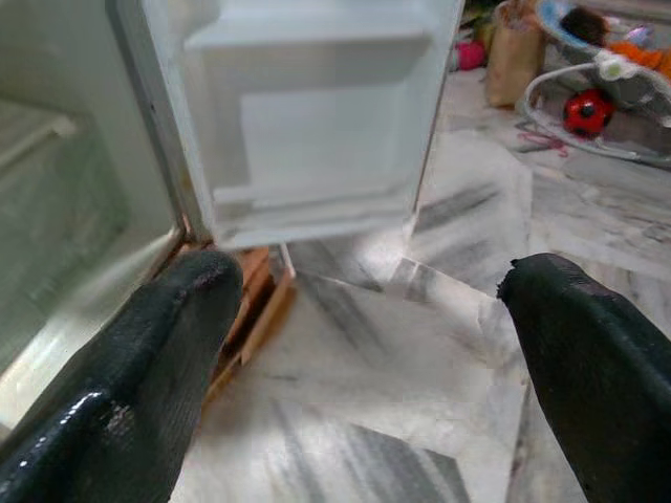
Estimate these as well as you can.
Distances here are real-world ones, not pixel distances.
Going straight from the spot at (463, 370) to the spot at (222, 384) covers 49 cm.
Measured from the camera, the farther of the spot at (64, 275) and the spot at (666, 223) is the spot at (666, 223).
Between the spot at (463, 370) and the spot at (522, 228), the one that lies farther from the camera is the spot at (522, 228).
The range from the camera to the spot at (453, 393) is 85 cm.
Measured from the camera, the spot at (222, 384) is 83 cm away.
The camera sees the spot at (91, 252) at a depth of 71 cm.
